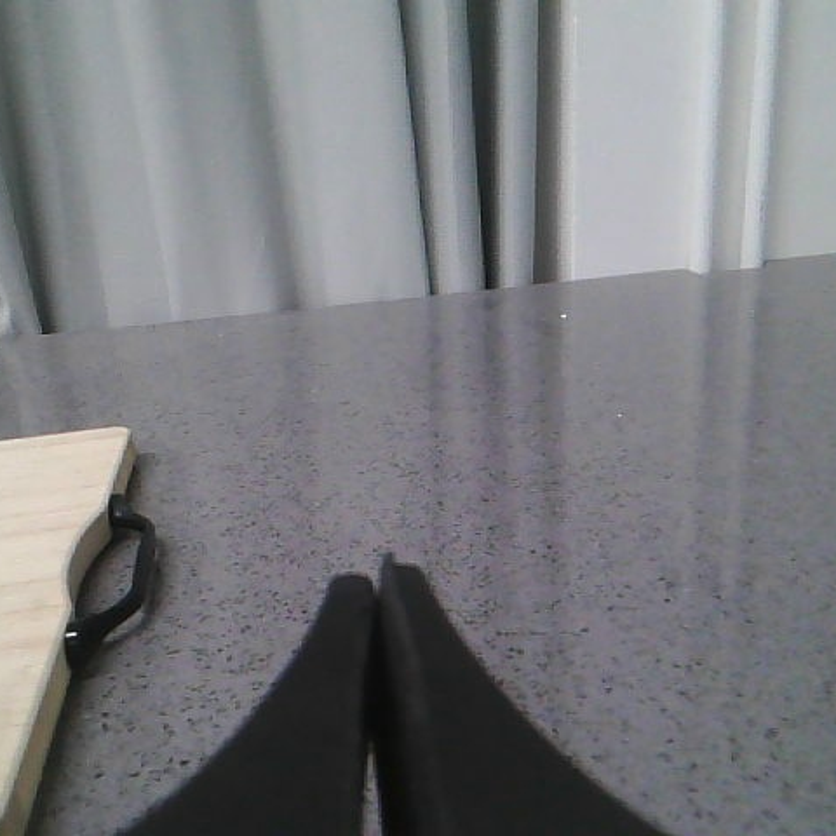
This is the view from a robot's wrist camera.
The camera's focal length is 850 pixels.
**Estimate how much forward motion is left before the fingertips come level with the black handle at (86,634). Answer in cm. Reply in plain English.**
The fingertips would draw even with the black handle at (86,634) after a forward move of 14.5 centimeters.

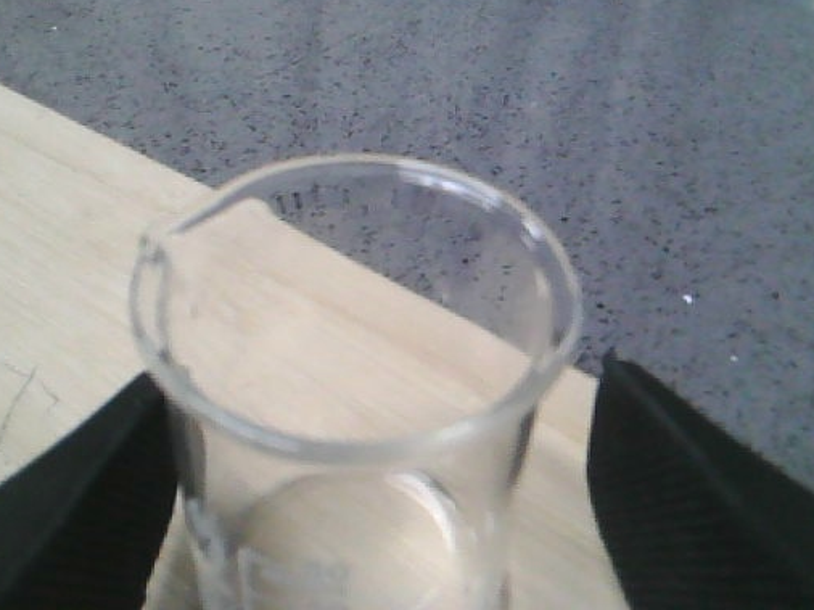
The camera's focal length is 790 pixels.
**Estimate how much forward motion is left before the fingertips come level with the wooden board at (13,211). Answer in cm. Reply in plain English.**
The fingertips would draw even with the wooden board at (13,211) after a forward move of 8.6 centimeters.

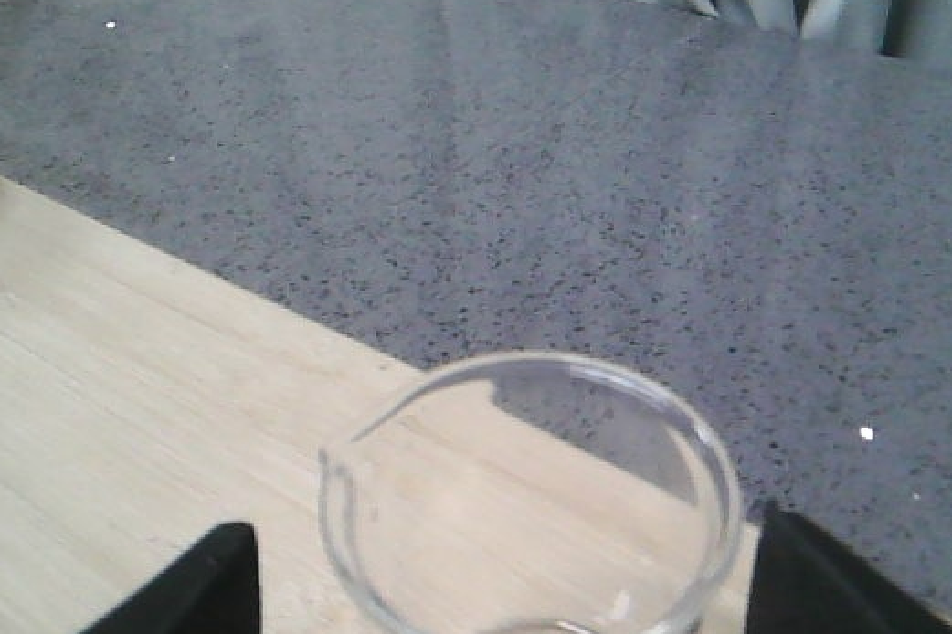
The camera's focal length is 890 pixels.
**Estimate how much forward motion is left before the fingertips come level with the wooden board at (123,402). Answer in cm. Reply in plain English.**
The fingertips would draw even with the wooden board at (123,402) after a forward move of 9.3 centimeters.

